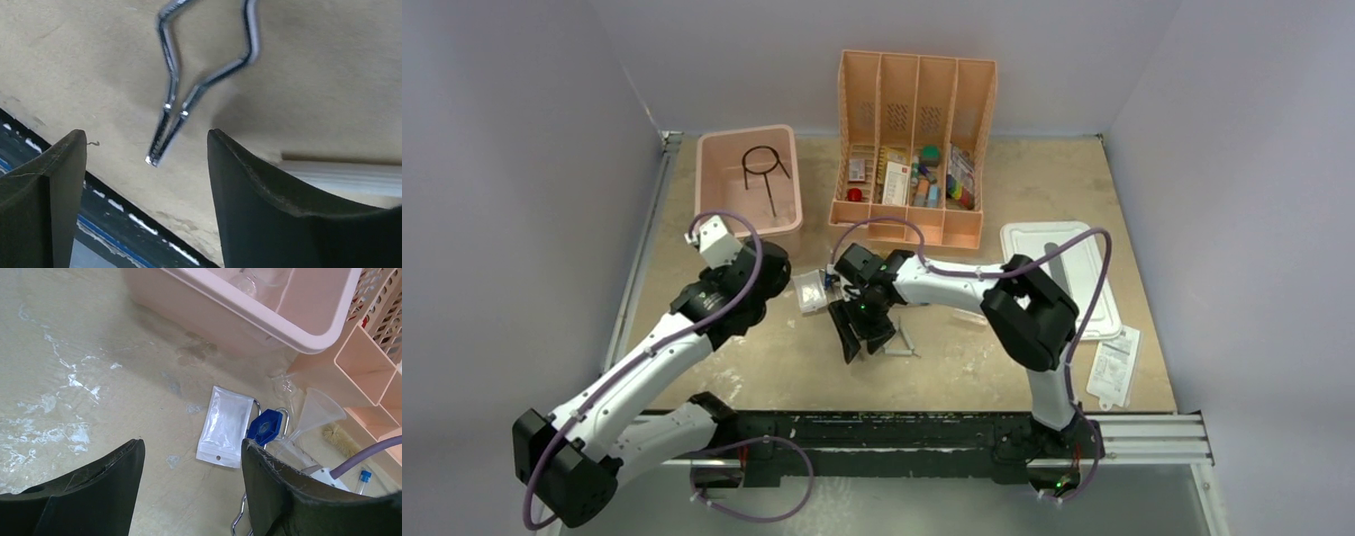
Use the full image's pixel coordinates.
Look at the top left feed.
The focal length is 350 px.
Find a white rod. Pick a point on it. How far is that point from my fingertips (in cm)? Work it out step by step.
Where the fingertips would meet: pixel (146, 135), depth: about 15.0 cm
White rod: pixel (365, 178), depth: about 12.3 cm
Forward = object depth - fingertip depth = 12.3 - 15.0 = -2.7 cm
Right of the fingertips: about 7.8 cm
Down from the fingertips: about 1.3 cm
Distance = sqrt(forward^2 + right^2 + down^2) = sqrt((-2.7)^2 + 7.8^2 + 1.3^2) = 8.4 cm
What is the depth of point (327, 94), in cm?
11.5
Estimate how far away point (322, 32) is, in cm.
10.1
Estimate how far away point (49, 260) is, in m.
0.092
